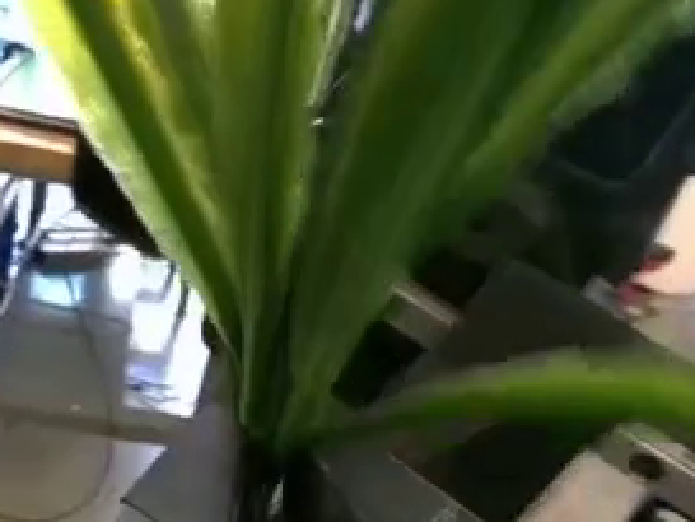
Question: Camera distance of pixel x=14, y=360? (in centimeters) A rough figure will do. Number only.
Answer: 207

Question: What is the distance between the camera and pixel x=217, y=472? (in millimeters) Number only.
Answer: 81

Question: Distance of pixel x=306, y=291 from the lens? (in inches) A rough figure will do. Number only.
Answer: 4

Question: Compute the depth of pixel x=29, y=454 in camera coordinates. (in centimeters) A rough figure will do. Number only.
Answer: 193

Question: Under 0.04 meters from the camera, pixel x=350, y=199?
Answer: no

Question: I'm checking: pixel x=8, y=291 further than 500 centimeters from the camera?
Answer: no

